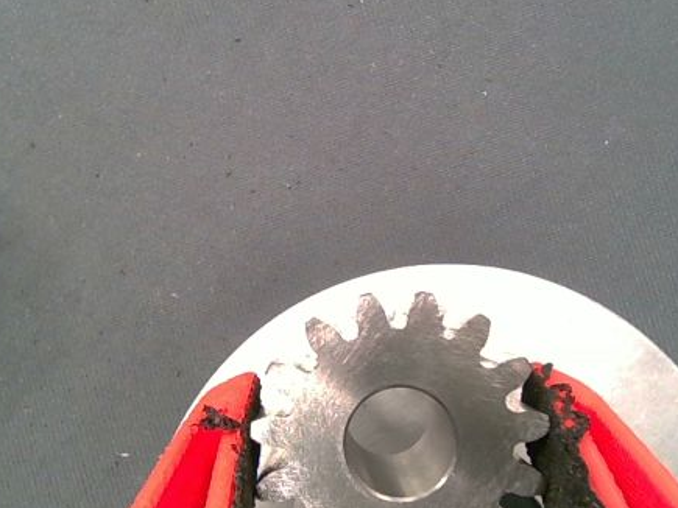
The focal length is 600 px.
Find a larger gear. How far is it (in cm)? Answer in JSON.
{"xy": [360, 449], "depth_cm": 8.4}
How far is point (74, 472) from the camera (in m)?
0.141
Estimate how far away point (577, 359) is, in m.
0.133
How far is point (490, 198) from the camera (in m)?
0.143
